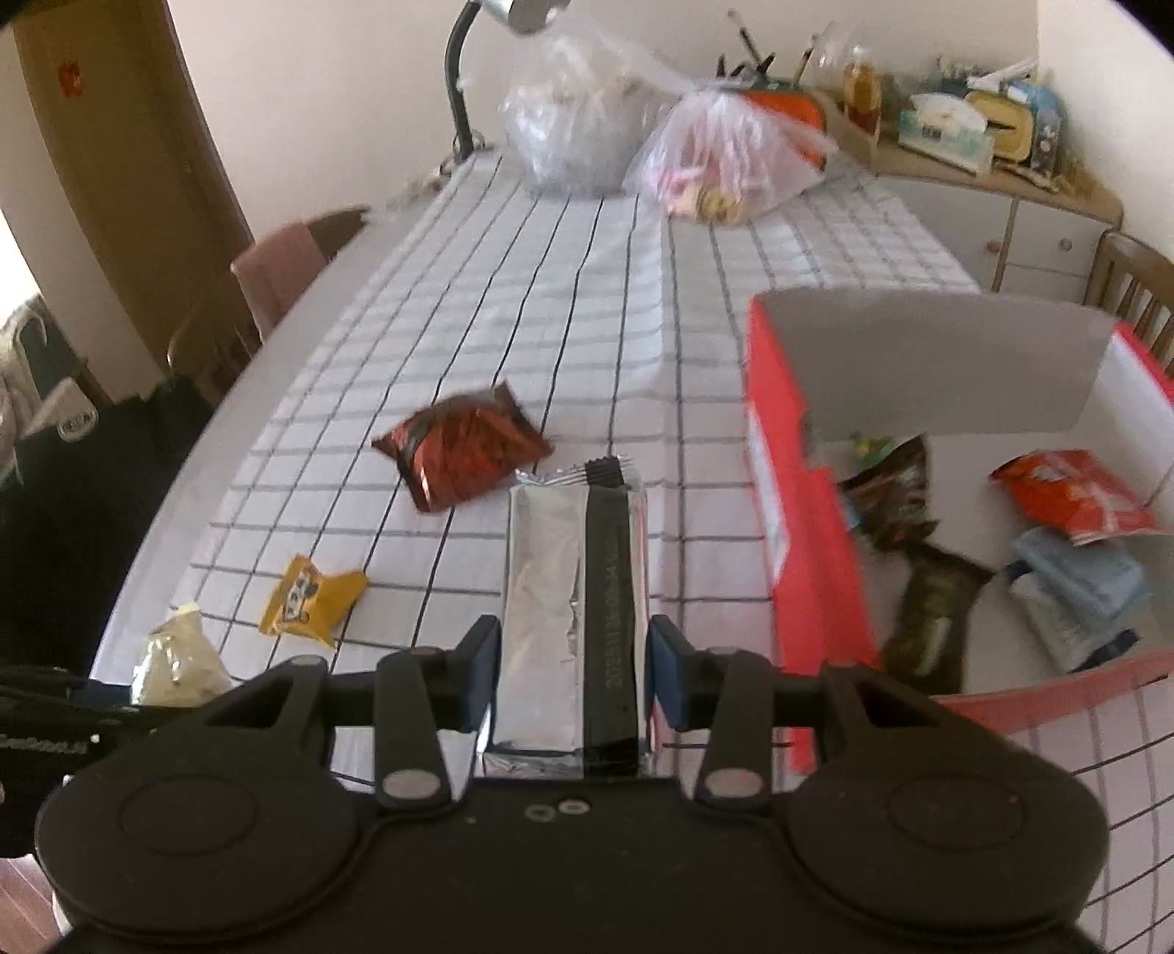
(1) A robot must reject the incorrect claim about distance to the camera. Which does it reject: the long silver foil pack is nearer or the red-brown foil packet near <454, 448> is nearer?
Solution: the red-brown foil packet is nearer
(2) At a constant speed, which of the long silver foil pack or the red-brown foil packet near <454, 448> would the camera reach sooner if heading straight for it?
Solution: the long silver foil pack
